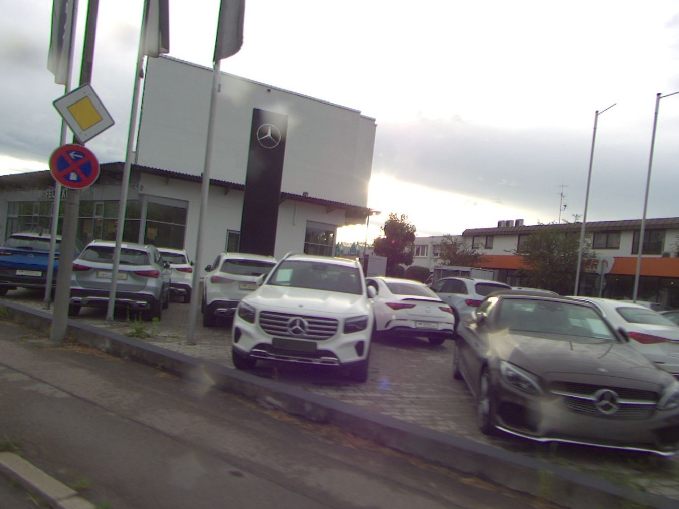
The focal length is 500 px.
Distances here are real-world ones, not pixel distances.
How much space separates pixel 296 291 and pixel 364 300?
93cm

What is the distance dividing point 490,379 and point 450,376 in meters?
2.87

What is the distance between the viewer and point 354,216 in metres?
31.8

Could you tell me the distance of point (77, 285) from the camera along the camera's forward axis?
10.1 m

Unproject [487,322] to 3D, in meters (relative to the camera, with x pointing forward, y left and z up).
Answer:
(5.67, -1.74, -0.77)

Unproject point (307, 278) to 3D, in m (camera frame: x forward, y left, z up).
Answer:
(8.54, 0.53, -0.40)

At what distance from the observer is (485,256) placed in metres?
47.8

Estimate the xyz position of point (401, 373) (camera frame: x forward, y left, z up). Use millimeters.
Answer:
(7469, -961, -1763)

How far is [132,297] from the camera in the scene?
33.9ft

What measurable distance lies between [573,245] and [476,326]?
101ft

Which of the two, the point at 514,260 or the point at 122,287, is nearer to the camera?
the point at 122,287

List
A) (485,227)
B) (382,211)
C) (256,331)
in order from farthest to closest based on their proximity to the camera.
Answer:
(485,227) > (382,211) > (256,331)

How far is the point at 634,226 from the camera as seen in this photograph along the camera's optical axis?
34447 millimetres

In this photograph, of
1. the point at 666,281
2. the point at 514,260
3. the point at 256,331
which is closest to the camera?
the point at 256,331

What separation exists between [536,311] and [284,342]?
3.87m

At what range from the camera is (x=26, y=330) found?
7704mm

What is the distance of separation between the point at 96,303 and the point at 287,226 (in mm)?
19866

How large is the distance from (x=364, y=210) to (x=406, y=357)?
22.3 metres

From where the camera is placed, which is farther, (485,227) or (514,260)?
(485,227)

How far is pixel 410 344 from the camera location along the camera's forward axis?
10.9 meters

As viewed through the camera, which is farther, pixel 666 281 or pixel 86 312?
pixel 666 281

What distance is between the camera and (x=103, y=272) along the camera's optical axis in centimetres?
1026

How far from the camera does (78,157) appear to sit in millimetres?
7180
